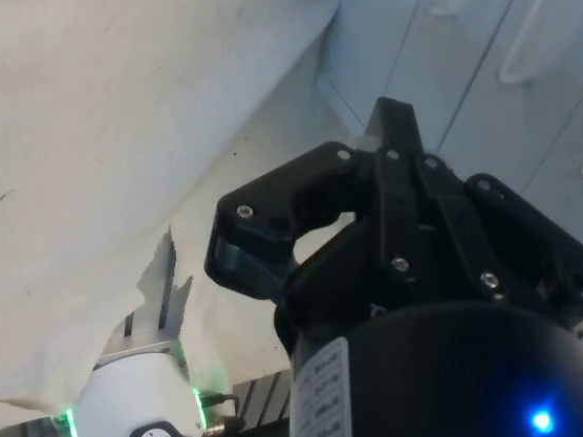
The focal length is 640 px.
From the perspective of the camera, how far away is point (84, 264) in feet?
2.052

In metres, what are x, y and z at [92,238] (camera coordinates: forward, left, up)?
(0.605, 0.186, -0.019)

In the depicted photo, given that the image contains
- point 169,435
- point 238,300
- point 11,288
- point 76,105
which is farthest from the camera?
point 238,300

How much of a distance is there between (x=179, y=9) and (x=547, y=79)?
0.272 meters

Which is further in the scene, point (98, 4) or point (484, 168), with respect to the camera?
point (98, 4)

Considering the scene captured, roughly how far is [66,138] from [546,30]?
0.368 meters

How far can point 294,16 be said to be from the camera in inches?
20.39

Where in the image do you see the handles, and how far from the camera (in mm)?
(535, 22), 333 mm

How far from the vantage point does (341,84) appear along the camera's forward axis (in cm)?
54.4

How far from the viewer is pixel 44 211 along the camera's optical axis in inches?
22.28

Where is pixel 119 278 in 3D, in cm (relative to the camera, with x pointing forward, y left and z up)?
(65.5, 17.5, -6.1)

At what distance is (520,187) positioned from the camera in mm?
378

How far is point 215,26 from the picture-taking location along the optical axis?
0.502m

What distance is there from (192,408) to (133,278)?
0.639ft

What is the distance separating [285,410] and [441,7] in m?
0.815

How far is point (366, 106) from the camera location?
1.681 ft

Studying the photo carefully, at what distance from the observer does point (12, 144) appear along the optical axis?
50.7 centimetres

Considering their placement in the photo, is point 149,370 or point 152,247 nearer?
point 152,247
